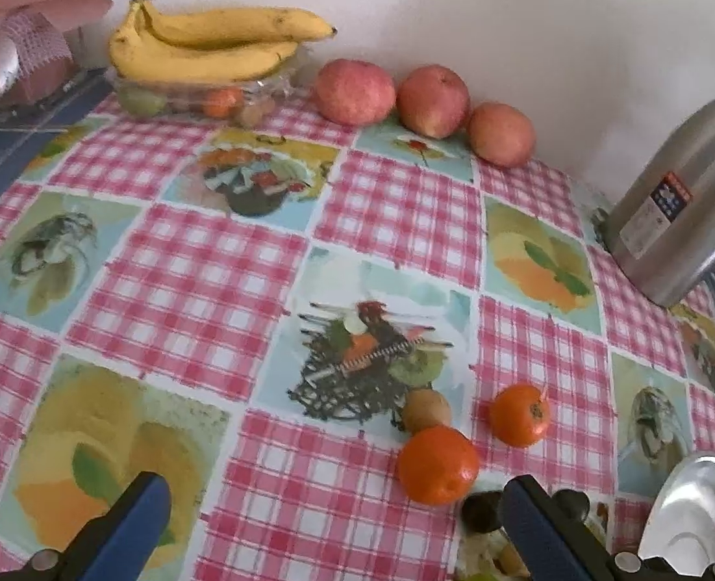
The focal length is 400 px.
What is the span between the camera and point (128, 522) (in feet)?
0.223

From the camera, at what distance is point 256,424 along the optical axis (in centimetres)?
19.0

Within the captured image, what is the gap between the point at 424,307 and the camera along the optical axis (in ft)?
0.843

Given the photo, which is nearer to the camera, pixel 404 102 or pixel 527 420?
pixel 527 420

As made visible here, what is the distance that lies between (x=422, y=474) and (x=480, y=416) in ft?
0.228

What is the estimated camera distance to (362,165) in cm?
33.0

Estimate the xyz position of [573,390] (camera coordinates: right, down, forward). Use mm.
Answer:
(153, 64, 244)

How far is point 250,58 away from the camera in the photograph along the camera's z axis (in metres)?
0.307

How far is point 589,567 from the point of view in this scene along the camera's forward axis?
5.7 centimetres

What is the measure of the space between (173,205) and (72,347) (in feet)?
0.413

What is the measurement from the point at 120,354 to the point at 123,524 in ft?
0.501

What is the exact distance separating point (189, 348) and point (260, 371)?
43mm

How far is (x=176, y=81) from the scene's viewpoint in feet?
0.956

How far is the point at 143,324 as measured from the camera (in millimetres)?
208

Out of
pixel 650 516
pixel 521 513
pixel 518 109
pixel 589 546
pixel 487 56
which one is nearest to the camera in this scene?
pixel 589 546

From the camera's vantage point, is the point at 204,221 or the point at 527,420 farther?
the point at 204,221

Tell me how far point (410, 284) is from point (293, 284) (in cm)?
7.7

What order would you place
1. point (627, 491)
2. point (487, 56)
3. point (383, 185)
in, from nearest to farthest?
point (627, 491) → point (383, 185) → point (487, 56)

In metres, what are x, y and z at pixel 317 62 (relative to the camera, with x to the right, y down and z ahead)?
(-0.040, -0.261, 0.398)

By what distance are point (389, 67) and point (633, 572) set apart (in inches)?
18.05

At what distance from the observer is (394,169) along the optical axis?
1.104ft

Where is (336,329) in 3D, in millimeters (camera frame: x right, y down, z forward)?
(-13, 23, 233)

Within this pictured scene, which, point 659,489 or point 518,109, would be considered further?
point 518,109
